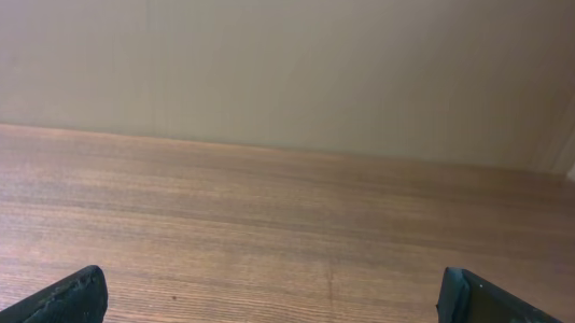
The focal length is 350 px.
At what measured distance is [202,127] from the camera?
24.71 inches

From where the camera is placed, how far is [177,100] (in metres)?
0.606

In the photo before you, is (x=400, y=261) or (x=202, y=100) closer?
(x=400, y=261)

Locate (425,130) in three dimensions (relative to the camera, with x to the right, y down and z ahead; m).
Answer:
(0.248, -0.055, 0.629)

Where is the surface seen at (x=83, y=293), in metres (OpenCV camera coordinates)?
(-0.049, 0.032, 0.082)

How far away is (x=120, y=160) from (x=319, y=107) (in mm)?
338

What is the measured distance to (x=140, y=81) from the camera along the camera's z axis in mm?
591

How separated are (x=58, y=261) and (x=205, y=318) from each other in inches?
6.51

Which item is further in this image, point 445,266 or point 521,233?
point 521,233

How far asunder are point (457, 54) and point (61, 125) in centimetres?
70.2

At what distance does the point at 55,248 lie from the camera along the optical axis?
1.167ft

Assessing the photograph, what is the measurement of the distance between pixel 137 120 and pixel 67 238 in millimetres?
299

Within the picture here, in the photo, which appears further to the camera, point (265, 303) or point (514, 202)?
point (514, 202)

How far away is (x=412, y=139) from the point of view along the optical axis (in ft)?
2.090

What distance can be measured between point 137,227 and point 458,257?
1.226ft

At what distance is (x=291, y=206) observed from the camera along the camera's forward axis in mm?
473

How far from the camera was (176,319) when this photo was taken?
0.297 m

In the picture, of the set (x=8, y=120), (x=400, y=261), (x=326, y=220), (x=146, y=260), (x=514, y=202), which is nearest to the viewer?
(x=146, y=260)

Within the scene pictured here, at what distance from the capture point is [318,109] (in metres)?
0.613

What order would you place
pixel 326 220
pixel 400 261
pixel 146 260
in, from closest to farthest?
pixel 146 260
pixel 400 261
pixel 326 220

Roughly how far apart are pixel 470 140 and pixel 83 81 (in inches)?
27.28

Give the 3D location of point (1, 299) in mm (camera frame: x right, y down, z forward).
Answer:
(-247, 119, 295)

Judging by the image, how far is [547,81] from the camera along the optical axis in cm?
58.9
